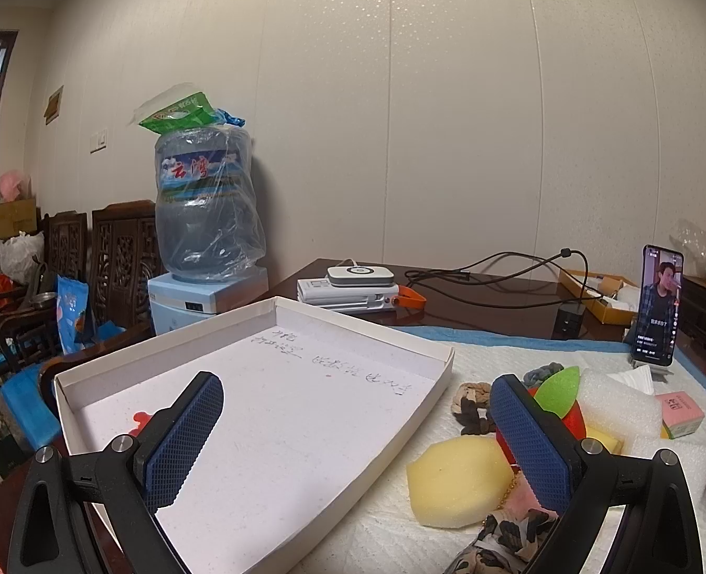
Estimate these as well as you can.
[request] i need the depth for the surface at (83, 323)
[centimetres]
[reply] ~70.3 cm.
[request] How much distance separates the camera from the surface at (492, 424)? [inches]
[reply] ~9.1 in.
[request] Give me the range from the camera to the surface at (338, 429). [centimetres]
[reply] ~24.1 cm.
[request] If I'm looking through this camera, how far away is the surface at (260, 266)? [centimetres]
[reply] ~93.6 cm.
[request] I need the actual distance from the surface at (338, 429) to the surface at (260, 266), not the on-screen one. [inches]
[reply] ~30.1 in.
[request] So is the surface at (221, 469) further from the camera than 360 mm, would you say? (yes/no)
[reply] No.
